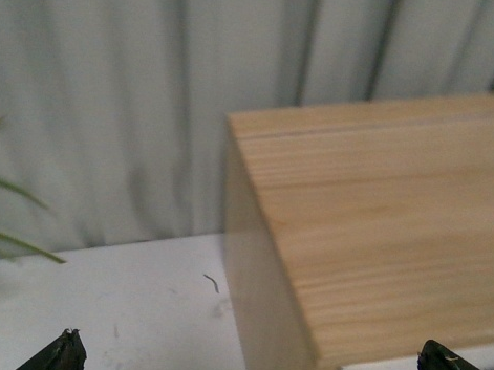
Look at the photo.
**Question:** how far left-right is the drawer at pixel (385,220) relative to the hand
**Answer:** right 10.9 cm

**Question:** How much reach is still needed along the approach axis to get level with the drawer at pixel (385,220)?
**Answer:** approximately 16.9 cm

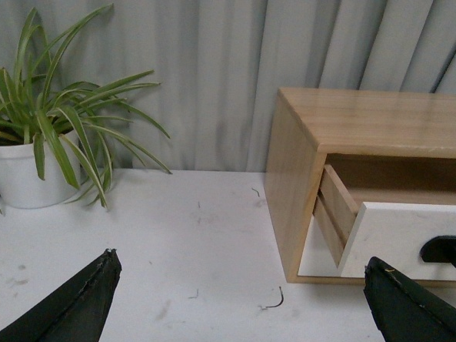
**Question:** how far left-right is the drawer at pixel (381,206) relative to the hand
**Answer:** right 12.8 cm

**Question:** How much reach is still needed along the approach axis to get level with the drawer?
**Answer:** approximately 12.5 cm

